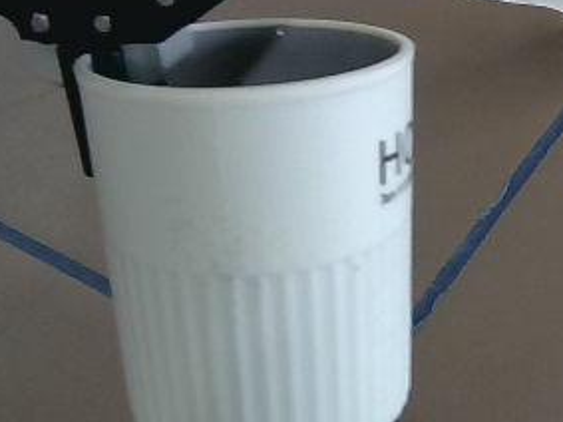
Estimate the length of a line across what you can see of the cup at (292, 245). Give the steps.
True size: about 7.1 cm
Endpoints: (106, 245), (410, 245)
Size in the image = 410 - 106 = 304 px
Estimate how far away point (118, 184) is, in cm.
20.6
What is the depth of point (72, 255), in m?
0.51
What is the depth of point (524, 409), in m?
0.43
